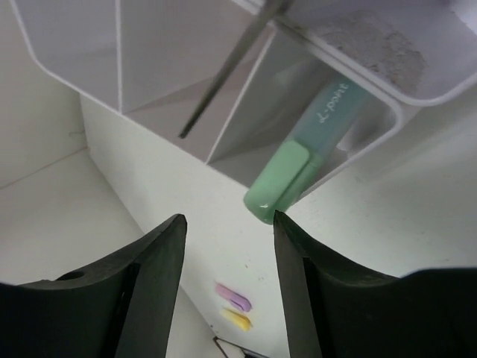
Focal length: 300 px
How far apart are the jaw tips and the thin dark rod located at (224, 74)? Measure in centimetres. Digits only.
8.5
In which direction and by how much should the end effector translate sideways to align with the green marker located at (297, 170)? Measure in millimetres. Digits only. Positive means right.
34
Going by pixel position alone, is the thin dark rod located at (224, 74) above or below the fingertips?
above
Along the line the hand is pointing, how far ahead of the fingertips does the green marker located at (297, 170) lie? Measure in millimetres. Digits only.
16
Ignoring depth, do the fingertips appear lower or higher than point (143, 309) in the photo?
higher
